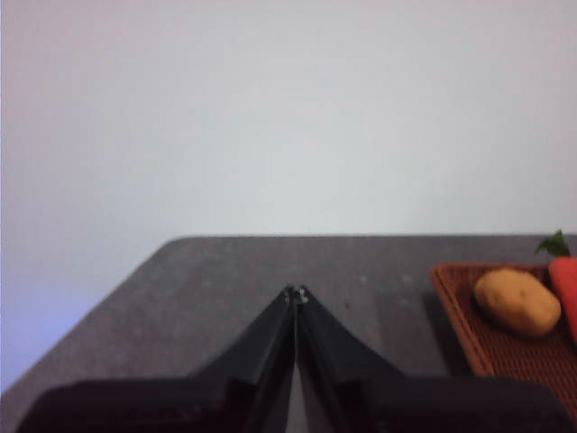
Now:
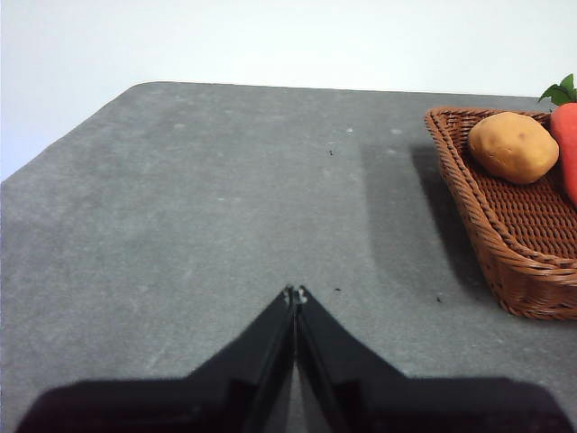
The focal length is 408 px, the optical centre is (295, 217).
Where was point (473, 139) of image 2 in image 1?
[479, 294]
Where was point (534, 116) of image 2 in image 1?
[533, 270]
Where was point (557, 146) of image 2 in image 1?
[558, 303]
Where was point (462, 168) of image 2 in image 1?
[468, 332]
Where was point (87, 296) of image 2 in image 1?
out of view
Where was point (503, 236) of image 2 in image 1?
hidden
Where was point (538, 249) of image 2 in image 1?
hidden
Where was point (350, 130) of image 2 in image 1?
[363, 279]
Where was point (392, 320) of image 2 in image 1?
out of view
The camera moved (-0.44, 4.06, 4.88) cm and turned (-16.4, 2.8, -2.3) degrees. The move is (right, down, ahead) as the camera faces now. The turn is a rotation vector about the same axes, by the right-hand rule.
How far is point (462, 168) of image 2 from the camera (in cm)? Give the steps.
Match in image 1: (468, 332)
Lens distortion: small
Without the rotation = (468, 332) rotated by (16.4, -2.8, 2.3) degrees = (436, 217)
Shift in y = 217 - 168 = 49 px
Pixels from centre = 217 - 217 = 0 px
Depth = (focal length × move down - pixels from centre × move ahead) / shift = (408 × 4.06 - 0 × 4.88) / 49 = (1656.48 - 0) / 49 = 1656.48 / 49 = 33.8 cm
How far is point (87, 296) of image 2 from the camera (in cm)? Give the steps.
Match in image 1: out of view, so can't triangulate
Depth by eye ≈ 29.0 cm
